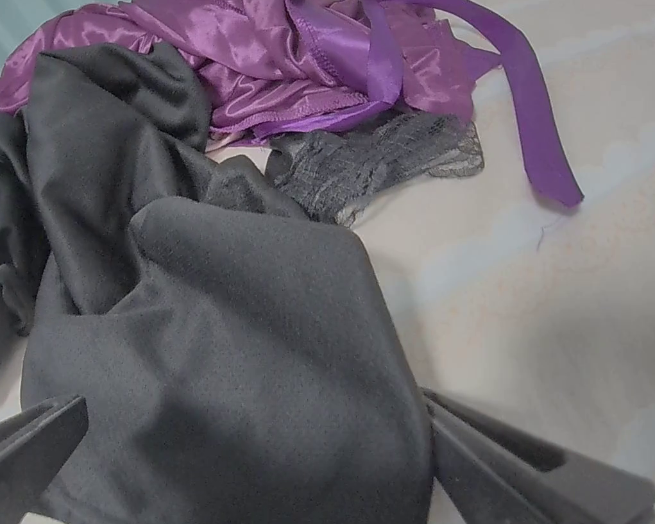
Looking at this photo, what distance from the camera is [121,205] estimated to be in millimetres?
142

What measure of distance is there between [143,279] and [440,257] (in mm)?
124

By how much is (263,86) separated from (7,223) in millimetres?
161

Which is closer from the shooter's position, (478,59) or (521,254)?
(521,254)

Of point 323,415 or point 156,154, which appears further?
point 156,154

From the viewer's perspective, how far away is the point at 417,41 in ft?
0.54

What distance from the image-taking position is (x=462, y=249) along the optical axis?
0.381 feet

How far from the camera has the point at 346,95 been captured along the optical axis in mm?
167

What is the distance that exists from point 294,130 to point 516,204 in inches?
4.18

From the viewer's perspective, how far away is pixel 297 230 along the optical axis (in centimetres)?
10.0

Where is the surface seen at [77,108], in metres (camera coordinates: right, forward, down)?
(-0.127, 0.129, -0.081)

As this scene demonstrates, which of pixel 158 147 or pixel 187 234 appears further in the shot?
pixel 158 147

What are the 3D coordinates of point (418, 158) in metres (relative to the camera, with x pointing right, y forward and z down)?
(0.038, 0.135, -0.041)

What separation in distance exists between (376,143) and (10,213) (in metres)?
0.18

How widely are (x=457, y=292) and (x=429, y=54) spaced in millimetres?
127

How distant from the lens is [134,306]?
124 mm

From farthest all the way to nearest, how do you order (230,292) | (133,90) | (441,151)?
(133,90)
(441,151)
(230,292)

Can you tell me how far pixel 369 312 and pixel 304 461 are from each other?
0.04 meters

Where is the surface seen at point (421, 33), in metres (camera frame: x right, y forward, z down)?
(0.061, 0.169, -0.127)

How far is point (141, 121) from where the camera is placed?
0.481 ft

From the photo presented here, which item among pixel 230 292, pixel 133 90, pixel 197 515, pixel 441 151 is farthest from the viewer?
pixel 133 90

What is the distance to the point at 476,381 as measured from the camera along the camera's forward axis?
9.2 cm

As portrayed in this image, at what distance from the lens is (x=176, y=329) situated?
116mm
